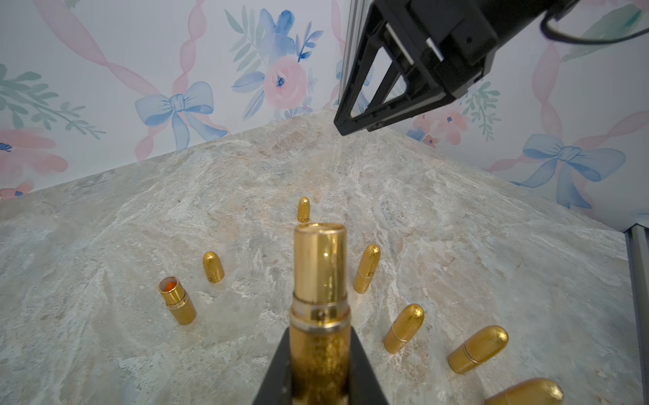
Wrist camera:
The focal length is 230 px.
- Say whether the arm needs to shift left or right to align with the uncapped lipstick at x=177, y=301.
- Left
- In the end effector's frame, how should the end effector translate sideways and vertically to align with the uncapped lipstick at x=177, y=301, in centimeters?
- Left: 13.3 centimeters, then down: 8.3 centimeters
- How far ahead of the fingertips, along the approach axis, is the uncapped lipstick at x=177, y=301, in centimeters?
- 9.0 centimeters
